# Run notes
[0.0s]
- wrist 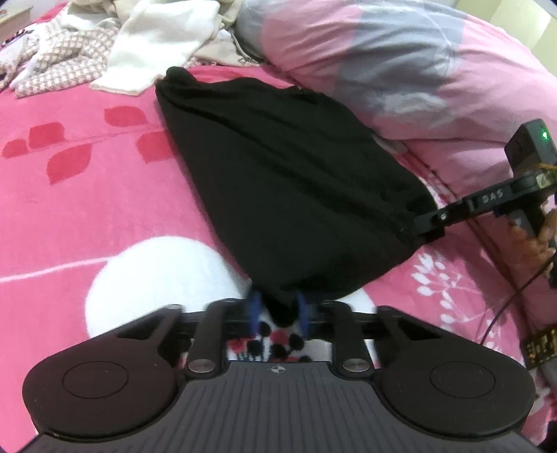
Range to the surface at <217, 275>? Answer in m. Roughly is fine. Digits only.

0.16

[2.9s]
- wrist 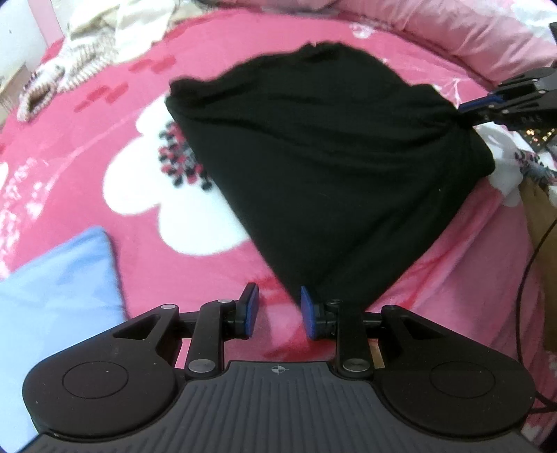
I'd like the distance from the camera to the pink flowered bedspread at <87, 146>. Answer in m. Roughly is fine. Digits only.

0.26

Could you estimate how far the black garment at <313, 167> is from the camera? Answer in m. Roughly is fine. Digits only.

0.20

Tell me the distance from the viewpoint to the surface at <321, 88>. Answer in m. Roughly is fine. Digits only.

0.23

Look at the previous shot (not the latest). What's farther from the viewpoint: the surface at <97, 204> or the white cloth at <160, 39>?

white cloth at <160, 39>

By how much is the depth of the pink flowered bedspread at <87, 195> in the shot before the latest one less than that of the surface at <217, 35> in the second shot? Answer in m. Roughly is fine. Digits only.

0.21

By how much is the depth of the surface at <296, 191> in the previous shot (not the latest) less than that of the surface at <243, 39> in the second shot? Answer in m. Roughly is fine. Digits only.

0.16

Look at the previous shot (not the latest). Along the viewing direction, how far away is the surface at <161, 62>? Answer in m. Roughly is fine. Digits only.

0.28

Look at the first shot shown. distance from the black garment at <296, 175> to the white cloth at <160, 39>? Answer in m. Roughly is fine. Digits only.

0.31

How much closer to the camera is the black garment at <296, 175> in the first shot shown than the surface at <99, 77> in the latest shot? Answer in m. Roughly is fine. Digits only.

0.17

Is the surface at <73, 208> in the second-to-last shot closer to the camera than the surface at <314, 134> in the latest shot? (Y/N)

Y.

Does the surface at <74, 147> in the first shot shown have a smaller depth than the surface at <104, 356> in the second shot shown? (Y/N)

N.

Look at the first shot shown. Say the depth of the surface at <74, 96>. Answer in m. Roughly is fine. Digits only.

0.21

